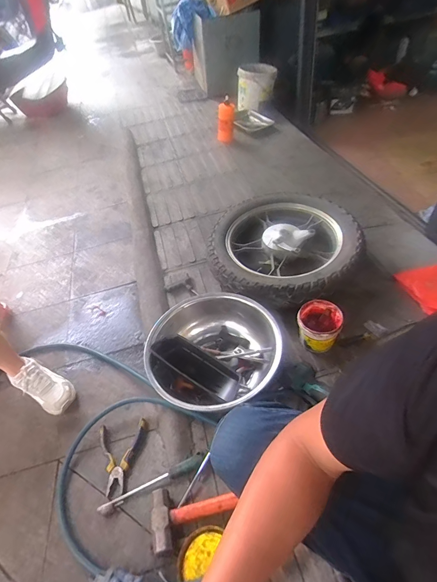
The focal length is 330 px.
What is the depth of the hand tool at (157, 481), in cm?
78.3
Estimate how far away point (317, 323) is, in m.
0.938
